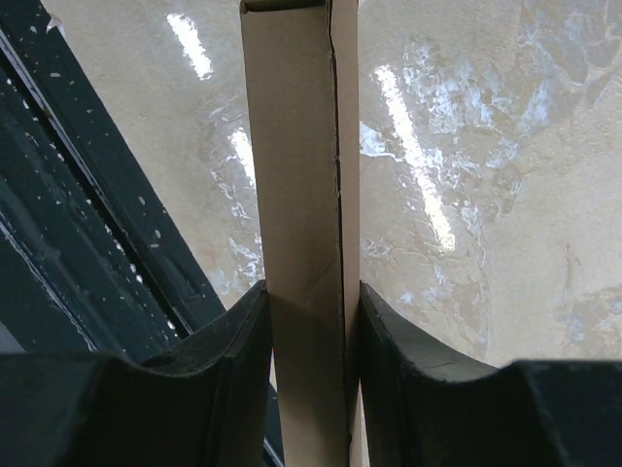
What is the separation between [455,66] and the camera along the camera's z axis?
0.222m

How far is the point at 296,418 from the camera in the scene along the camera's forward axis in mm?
135

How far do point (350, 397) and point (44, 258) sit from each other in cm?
24.3

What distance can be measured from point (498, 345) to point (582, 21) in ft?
0.703

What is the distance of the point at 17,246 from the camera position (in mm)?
257

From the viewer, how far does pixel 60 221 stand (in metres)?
0.255

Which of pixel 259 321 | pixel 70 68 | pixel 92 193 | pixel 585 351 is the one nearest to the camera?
pixel 259 321

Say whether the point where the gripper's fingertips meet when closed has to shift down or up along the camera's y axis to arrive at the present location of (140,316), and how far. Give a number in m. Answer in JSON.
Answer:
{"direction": "down", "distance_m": 0.038}

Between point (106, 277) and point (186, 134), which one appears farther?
point (106, 277)

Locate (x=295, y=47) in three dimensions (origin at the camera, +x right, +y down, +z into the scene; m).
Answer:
(-0.006, -0.050, 0.100)

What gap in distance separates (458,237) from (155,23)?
22.8cm

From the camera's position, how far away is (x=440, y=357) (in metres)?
0.073

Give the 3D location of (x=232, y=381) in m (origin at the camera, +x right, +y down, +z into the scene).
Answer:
(-0.017, 0.028, 0.076)

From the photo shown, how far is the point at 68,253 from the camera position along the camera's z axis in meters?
0.261

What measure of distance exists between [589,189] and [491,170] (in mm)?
66

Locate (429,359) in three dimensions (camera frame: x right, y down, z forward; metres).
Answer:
(0.021, 0.022, 0.071)

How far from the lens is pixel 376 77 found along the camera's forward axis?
8.84 inches

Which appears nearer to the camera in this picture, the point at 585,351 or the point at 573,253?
the point at 573,253

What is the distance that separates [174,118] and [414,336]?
0.208m

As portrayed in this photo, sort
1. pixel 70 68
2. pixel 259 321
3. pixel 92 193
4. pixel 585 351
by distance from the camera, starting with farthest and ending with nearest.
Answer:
1. pixel 585 351
2. pixel 92 193
3. pixel 70 68
4. pixel 259 321

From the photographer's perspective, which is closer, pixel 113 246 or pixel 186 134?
pixel 186 134

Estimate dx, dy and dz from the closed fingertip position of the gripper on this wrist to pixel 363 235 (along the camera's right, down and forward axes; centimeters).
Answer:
(3.2, -2.0, 10.8)

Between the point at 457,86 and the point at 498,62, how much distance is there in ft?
0.085

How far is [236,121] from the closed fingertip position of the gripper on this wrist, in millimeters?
134

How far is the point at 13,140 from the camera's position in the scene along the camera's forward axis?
0.238m

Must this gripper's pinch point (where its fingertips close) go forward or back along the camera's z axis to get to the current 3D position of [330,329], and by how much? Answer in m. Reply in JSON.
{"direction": "back", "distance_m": 0.028}

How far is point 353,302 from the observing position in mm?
126
